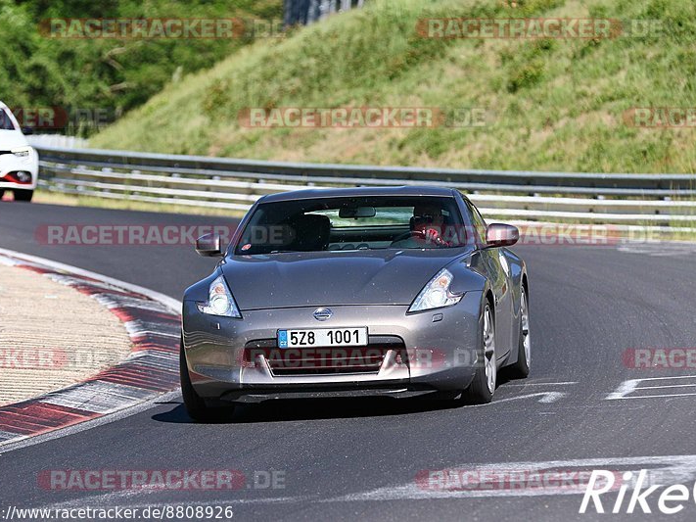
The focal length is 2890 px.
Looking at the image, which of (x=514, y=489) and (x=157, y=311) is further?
(x=157, y=311)

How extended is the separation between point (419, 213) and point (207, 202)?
39.5 m

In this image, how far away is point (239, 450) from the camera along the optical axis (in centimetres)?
1489

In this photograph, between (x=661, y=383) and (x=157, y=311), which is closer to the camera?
(x=661, y=383)

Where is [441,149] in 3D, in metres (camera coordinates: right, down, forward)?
(2.36, -2.81, 72.68)

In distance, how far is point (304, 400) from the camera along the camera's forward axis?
18.9 metres

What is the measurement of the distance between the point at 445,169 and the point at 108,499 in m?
40.7

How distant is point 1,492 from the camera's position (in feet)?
43.7

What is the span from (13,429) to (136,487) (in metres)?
4.02

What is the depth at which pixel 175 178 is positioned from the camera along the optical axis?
196 ft

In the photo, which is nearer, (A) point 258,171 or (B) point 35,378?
(B) point 35,378

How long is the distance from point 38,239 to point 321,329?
2556cm

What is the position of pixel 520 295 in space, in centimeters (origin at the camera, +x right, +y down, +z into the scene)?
(120, 24, 2017)

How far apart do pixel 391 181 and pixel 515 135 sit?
14.9m

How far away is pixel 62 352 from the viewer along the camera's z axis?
74.0 ft

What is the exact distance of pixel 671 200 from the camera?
152 ft

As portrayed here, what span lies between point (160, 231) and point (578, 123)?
84.6ft

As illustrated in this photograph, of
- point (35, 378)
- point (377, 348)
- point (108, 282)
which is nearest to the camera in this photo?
point (377, 348)

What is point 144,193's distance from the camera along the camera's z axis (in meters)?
61.6

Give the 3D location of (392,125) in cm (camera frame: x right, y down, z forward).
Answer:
(119, -365, 7812)

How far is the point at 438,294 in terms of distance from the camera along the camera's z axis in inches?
658

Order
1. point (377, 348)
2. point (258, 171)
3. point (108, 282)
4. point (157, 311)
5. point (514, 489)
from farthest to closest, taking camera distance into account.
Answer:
point (258, 171), point (108, 282), point (157, 311), point (377, 348), point (514, 489)

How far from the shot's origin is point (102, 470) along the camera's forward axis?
14.1 m
